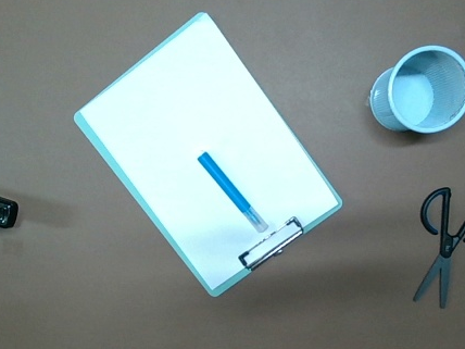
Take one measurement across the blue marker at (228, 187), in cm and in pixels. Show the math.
True size ≈ 12.8 cm
Endpoints: (201, 154), (263, 230)
Apparent size = sqrt((263 - 201)^2 + (230 - 154)^2) = 98 px
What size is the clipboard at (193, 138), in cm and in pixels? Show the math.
True size ≈ 30.8 cm
Endpoints: (138, 63), (279, 252)
Apparent size = sqrt((279 - 138)^2 + (252 - 63)^2) = 236 px
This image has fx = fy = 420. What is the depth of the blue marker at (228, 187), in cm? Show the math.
Depth = focal length * true size / apparent size = 420 * 12.8 / 98 = 54.9 cm
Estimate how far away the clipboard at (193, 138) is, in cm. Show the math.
Depth = focal length * true size / apparent size = 420 * 30.8 / 236 = 54.8 cm
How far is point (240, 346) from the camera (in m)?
0.592
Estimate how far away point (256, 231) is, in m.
0.565
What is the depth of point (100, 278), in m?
0.586
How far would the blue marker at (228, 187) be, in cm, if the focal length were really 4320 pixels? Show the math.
Depth = focal length * true size / apparent size = 4320 * 12.8 / 98 = 564.2 cm
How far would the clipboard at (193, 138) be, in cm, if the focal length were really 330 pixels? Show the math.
Depth = focal length * true size / apparent size = 330 * 30.8 / 236 = 43.1 cm
